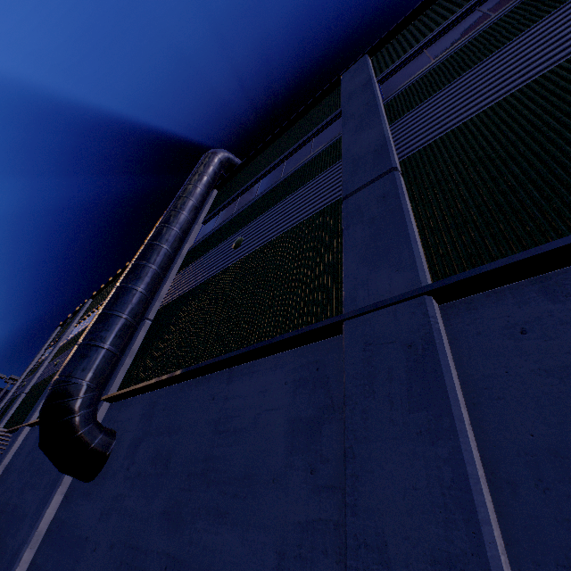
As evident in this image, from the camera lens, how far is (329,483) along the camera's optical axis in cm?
258

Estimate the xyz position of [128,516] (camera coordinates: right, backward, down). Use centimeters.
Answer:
(-234, -425, 343)

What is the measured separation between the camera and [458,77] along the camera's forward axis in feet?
16.6

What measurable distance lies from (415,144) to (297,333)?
3728 millimetres

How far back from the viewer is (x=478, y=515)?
1.70m

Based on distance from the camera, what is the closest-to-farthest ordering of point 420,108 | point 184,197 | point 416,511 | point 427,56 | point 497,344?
1. point 416,511
2. point 497,344
3. point 420,108
4. point 427,56
5. point 184,197

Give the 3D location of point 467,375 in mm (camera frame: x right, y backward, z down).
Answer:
(1494, -2338, 734)

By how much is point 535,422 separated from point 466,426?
419 millimetres

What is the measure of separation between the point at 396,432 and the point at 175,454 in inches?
141

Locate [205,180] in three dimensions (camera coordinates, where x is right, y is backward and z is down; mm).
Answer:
(-3077, -11000, -4039)

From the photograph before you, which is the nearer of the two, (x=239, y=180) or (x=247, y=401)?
(x=247, y=401)

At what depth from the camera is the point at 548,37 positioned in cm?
405

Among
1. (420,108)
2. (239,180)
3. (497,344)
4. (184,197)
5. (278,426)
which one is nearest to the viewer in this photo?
(497,344)

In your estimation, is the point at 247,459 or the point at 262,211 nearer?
the point at 247,459

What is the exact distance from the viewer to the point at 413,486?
198 centimetres

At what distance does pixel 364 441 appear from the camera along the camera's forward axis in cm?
238

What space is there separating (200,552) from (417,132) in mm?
6621

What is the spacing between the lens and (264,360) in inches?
164

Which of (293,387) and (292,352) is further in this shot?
(292,352)

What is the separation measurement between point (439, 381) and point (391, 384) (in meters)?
0.39

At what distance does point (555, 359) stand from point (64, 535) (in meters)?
7.75

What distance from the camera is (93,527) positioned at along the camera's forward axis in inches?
184

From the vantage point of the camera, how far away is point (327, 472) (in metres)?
2.65
